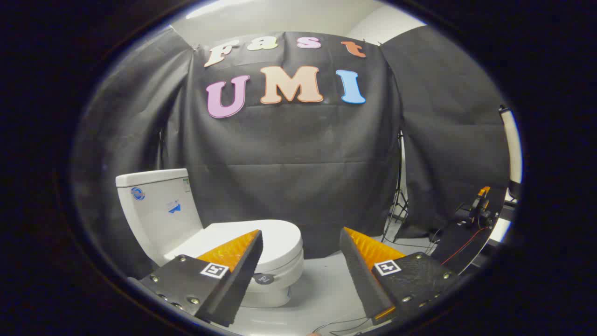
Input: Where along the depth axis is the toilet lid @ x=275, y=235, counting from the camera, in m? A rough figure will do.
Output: Approx. 0.46 m
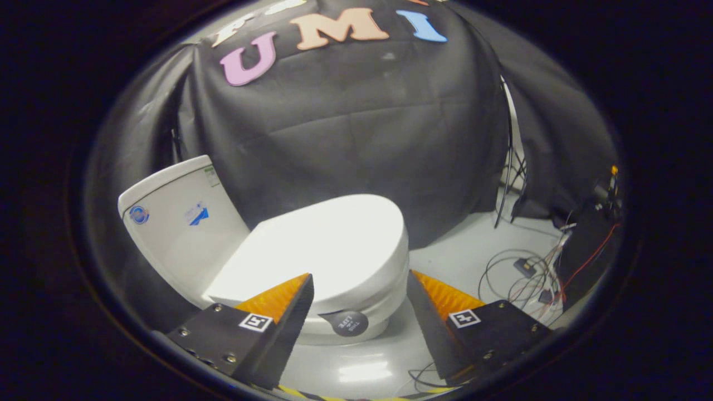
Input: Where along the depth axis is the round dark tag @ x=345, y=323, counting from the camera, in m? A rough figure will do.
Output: Approx. 0.16 m
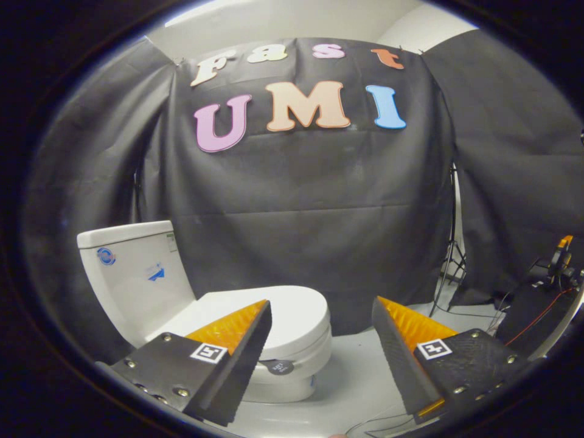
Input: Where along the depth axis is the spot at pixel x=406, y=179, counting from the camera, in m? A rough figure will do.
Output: Approx. 0.85 m
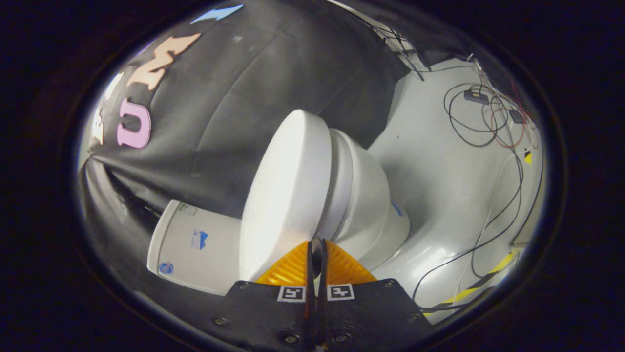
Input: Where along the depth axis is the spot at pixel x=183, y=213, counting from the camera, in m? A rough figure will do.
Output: Approx. 0.45 m
